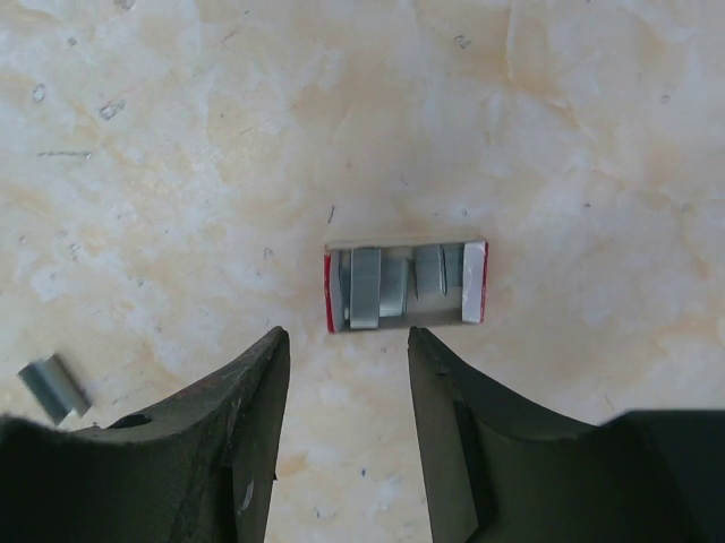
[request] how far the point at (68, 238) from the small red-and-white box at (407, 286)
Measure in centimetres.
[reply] approximately 14.0 centimeters
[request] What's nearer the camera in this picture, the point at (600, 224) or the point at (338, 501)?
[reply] the point at (600, 224)
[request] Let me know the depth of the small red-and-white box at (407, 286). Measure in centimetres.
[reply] approximately 19.3 centimeters
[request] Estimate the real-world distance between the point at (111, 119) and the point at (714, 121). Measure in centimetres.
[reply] approximately 24.4 centimeters
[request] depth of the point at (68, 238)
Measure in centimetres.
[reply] approximately 17.7 centimeters
